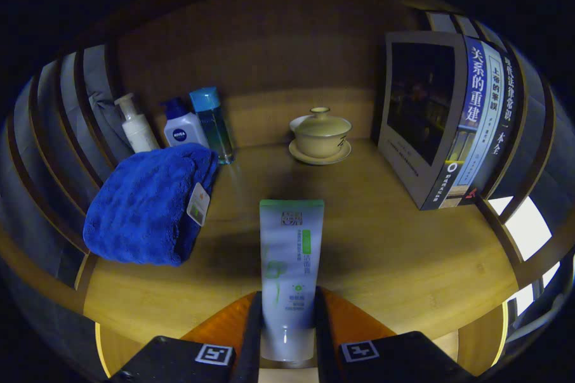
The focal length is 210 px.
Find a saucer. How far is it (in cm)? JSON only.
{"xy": [320, 160], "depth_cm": 29.5}
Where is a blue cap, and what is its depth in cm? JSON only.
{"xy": [175, 108], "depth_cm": 25.2}
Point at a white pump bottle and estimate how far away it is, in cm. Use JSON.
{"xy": [136, 126], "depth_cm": 26.1}
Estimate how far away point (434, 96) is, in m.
0.149
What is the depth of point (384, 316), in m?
0.145
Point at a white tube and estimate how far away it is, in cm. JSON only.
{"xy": [289, 272], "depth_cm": 12.0}
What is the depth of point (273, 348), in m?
0.104
